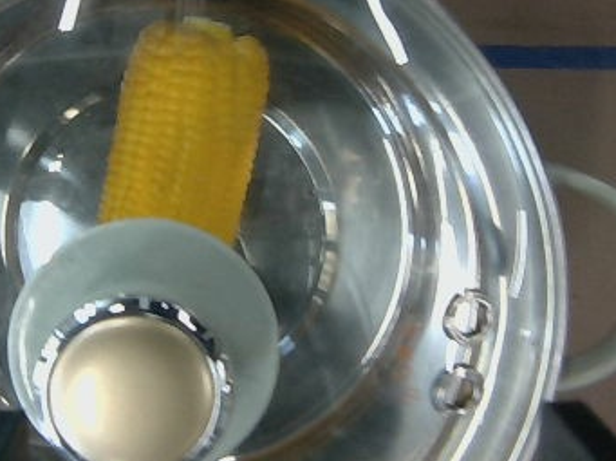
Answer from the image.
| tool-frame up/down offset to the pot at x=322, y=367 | 6 centimeters down |
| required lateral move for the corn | left |
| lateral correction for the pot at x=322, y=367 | 3 centimeters right |
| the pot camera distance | 33 centimeters |
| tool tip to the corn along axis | 12 centimeters |
